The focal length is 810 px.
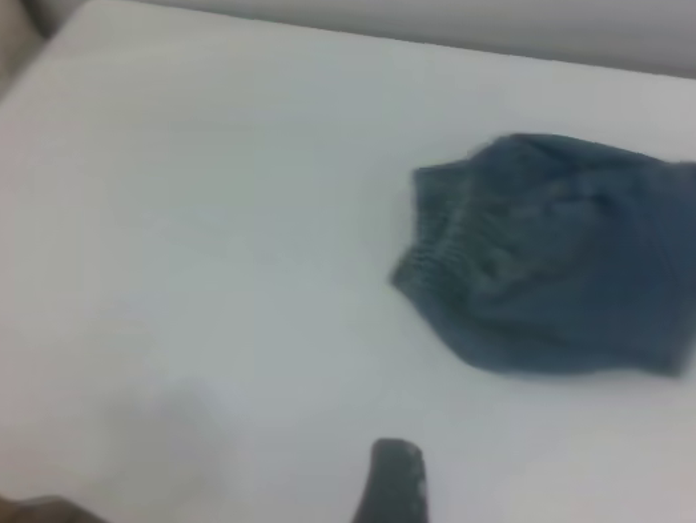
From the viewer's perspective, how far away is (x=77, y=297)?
33.12 inches

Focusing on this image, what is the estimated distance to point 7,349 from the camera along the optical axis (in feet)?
2.732

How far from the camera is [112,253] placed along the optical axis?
860 millimetres

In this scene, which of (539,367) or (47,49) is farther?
(47,49)

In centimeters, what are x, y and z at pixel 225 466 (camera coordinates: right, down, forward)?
(-10.4, 17.4, 68.3)

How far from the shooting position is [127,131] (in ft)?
3.153

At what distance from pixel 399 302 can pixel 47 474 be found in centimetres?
35.6

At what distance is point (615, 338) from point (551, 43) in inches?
14.85

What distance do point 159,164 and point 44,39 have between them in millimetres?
509

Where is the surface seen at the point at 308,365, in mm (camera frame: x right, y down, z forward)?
(-35, 92, 711)

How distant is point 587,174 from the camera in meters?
0.682

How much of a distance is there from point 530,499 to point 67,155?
675mm

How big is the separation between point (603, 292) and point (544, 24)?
0.350 m

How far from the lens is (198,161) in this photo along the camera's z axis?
0.893 m

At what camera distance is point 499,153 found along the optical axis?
28.34 inches

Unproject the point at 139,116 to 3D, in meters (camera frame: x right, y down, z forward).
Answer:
(-0.249, -0.173, 0.968)

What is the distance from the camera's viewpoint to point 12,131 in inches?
40.62

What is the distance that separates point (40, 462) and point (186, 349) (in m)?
0.167

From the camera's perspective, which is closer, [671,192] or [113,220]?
[671,192]

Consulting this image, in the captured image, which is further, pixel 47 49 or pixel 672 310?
pixel 47 49

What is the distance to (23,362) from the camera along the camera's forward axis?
0.816m
